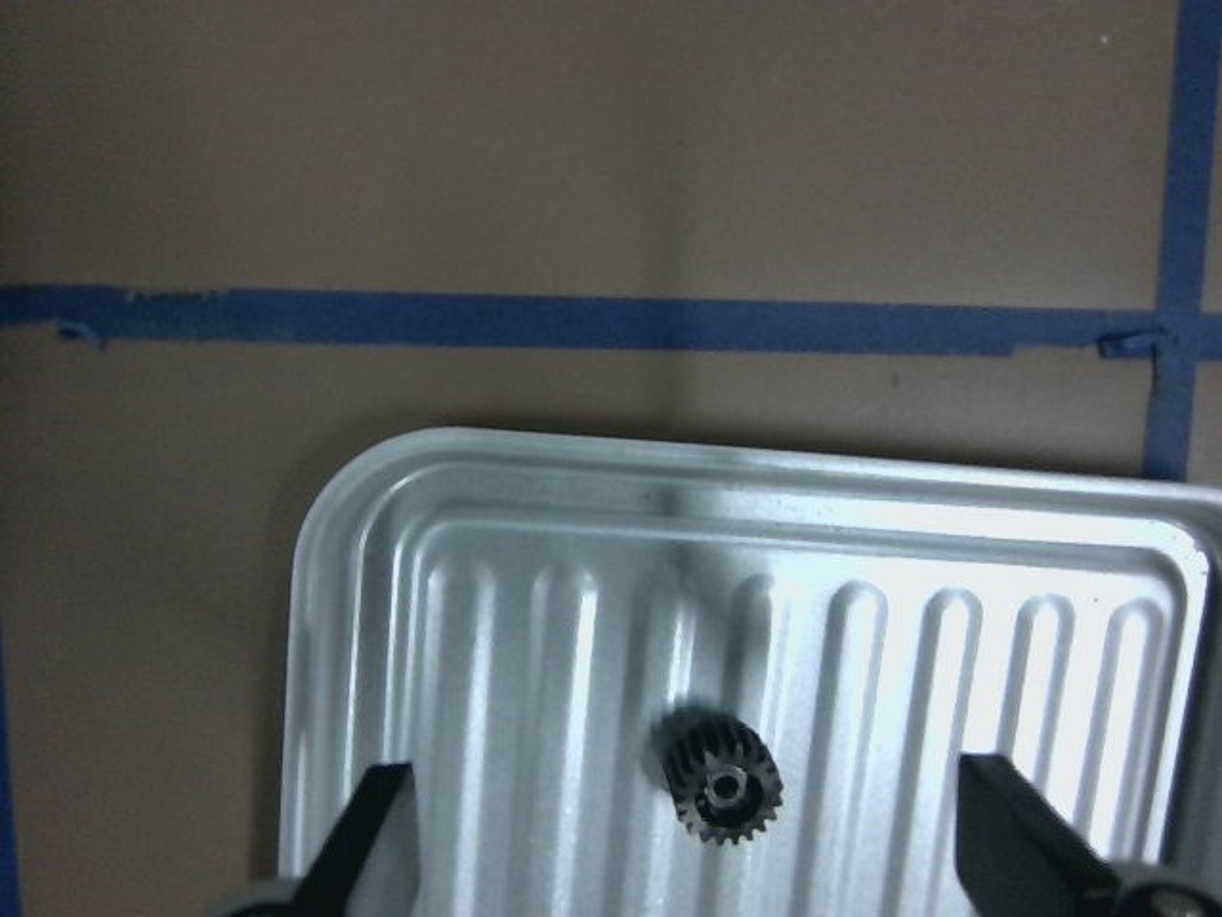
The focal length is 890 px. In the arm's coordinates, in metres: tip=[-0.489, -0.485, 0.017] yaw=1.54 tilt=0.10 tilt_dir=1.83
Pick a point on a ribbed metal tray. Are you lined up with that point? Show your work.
Ribbed metal tray: pixel (955, 554)
Going straight down, the gripper lands at: (668, 746)
Gap right in the picture ≈ 0.060 m
Gap up in the picture ≈ 0.036 m
Picture right, in the arm's axes = (cos(yaw), sin(yaw)) = (cos(1.54), sin(1.54)) = (0.031, 1.000)
Picture up, in the arm's axes = (-sin(yaw), cos(yaw)) = (-1.000, 0.031)
Move = gap right * picture right + gap up * picture up = 0.060 * (0.031, 1.000) + 0.036 * (-1.000, 0.031) = (-0.034, 0.061) m
Target = tip + move = (-0.489, -0.485) + (-0.034, 0.061) = (-0.523, -0.424) m
Length of the move = sqrt((-0.034)^2 + 0.061^2) = 0.070 m
Lined up (within 0.02 m)? 0.070 >= 0.02, so no
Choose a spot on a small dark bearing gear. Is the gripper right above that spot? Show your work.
Small dark bearing gear: pixel (726, 784)
Going straight down, the gripper lands at: (668, 746)
Gap right in the picture ≈ 0.011 m
Gap up in the picture ≈ -0.008 m
Picture right, in the arm's axes = (cos(yaw), sin(yaw)) = (cos(1.54), sin(1.54)) = (0.031, 1.000)
Picture up, in the arm's axes = (-sin(yaw), cos(yaw)) = (-1.000, 0.031)
Move = gap right * picture right + gap up * picture up = 0.011 * (0.031, 1.000) + (-0.008) * (-1.000, 0.031) = (0.008, 0.011) m
Target = tip + move = (-0.489, -0.485) + (0.008, 0.011) = (-0.481, -0.474) m
Length of the move = sqrt(0.008^2 + 0.011^2) = 0.014 m
Lined up (within 0.02 m)? 0.014 < 0.02, so yes
